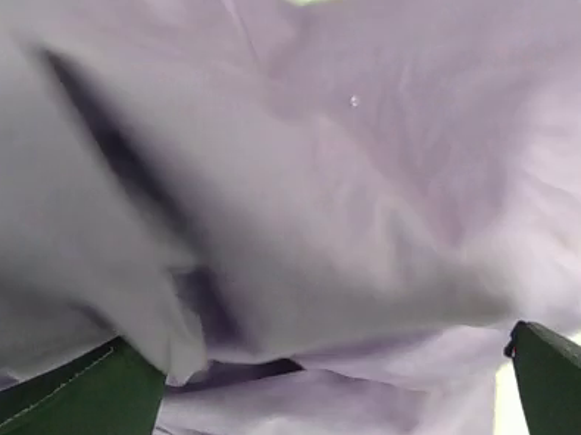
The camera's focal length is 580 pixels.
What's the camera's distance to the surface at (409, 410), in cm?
It's 22.7 centimeters away.
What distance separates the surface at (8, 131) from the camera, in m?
I'd estimate 0.134 meters.
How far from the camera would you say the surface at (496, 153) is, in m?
It's roughly 0.165 meters from the lens.
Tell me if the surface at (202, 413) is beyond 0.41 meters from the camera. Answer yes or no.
No.
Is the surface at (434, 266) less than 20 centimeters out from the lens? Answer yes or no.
Yes.
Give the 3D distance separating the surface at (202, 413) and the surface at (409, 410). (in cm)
approx 9.1 centimeters
